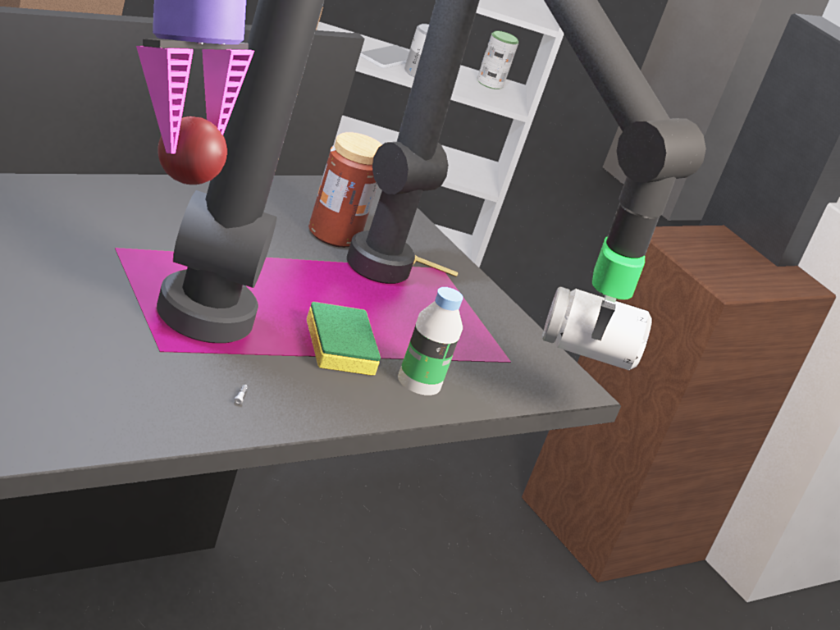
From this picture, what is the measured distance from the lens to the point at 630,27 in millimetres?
6773

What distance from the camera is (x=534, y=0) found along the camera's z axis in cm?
347.7

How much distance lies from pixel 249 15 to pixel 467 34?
12.115 feet

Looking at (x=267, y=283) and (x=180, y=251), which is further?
(x=267, y=283)

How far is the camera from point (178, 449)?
5.014 feet

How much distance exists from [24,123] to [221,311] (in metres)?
0.561

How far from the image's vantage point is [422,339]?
5.681 feet

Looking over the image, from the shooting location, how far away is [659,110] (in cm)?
163.5

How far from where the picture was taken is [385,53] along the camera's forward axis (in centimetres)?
347.1

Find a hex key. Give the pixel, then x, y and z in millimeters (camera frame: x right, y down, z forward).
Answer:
(435, 267), at (22, -66, 2050)

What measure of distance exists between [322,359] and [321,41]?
0.721 meters

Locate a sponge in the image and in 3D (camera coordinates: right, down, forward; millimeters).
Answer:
(343, 339), at (-91, 29, 1762)

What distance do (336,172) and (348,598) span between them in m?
1.096

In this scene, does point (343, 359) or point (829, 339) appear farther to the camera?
point (829, 339)

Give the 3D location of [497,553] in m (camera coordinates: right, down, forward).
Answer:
(0.159, 0.489, 3.057)

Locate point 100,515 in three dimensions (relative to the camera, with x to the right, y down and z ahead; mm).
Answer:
(-558, 350, 2600)

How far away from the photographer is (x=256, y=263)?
1.672m

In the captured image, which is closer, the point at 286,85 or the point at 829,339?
the point at 286,85

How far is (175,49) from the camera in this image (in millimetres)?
1170
